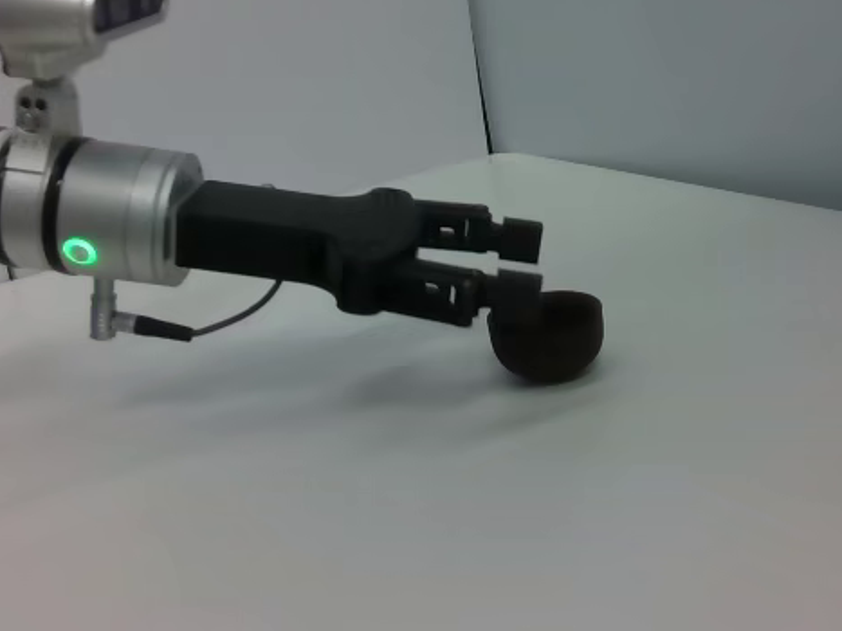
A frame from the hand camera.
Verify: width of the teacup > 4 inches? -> no
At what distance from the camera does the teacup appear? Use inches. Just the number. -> 18.2
